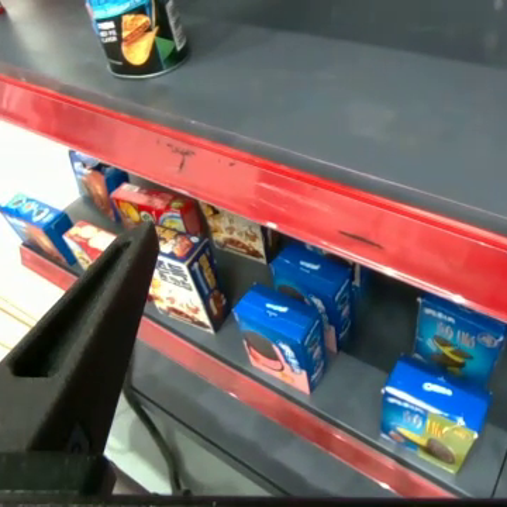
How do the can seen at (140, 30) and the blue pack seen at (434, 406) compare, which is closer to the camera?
can
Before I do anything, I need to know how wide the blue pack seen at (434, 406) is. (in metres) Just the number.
0.099
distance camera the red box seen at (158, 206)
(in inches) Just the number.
29.6
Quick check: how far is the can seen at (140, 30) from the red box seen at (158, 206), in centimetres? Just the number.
44.6
